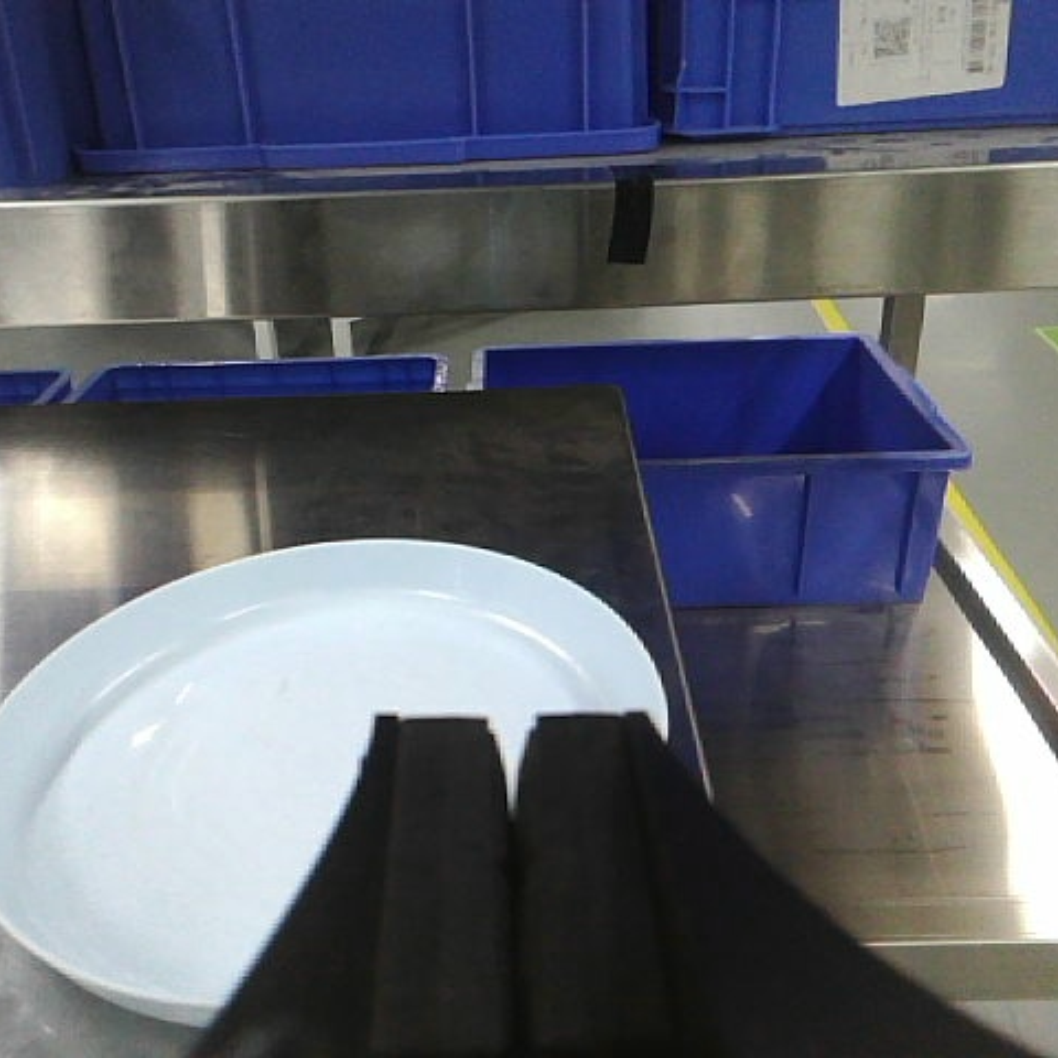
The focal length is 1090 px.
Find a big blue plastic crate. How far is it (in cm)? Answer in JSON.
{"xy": [832, 501], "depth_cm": 102.6}
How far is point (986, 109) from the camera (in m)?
0.680
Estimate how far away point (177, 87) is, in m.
0.705
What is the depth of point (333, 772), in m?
0.316
